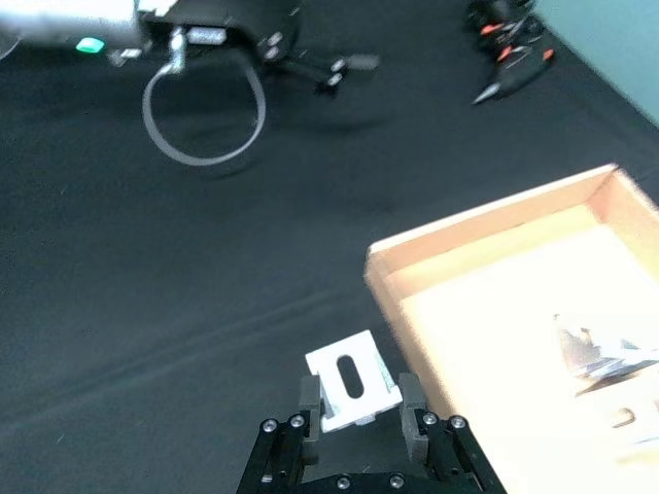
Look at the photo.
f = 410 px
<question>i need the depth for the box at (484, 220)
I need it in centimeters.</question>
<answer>28.3 cm</answer>
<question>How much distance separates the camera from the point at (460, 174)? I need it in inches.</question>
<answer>13.4 in</answer>
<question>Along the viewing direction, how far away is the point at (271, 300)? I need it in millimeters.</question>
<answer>277 mm</answer>
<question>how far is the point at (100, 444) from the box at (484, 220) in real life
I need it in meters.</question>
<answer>0.278 m</answer>
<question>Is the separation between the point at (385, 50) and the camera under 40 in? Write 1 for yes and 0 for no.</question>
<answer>1</answer>
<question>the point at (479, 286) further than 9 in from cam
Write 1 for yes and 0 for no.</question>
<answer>1</answer>
